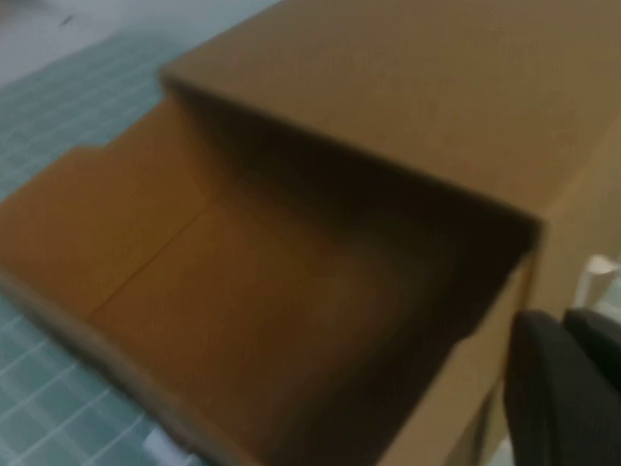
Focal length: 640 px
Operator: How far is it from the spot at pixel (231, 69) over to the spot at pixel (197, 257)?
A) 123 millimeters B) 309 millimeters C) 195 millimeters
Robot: C) 195 millimeters
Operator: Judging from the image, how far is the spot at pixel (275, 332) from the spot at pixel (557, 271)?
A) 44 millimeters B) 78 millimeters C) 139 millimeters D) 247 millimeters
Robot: D) 247 millimeters
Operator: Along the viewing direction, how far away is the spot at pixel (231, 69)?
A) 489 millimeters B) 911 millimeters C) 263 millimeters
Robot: A) 489 millimeters
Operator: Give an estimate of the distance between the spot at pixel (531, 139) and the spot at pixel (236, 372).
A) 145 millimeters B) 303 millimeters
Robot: B) 303 millimeters
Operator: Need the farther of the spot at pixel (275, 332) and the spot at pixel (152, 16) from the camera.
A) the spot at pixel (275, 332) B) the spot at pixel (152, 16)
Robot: B) the spot at pixel (152, 16)
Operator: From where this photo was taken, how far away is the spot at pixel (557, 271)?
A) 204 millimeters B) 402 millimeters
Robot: B) 402 millimeters
